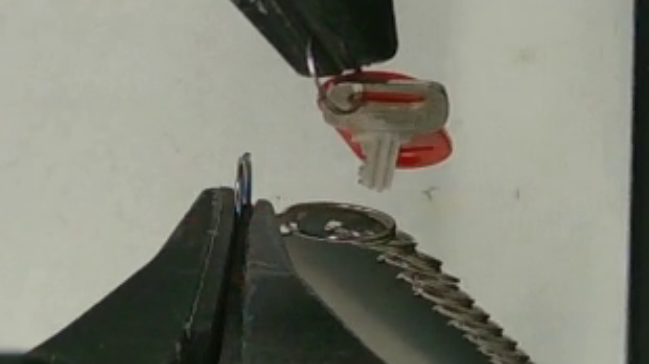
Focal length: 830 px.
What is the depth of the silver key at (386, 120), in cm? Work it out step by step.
True size: about 2.0 cm
Opposite edges: (354, 139), (445, 89)
Apparent size = sqrt((445 - 354)^2 + (139 - 89)^2) = 104 px
Distance = focal length * true size / apparent size = 830 * 2.0 / 104 = 16.0 cm
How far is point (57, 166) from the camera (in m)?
0.623
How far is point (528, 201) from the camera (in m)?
0.446
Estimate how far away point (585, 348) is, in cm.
40.1
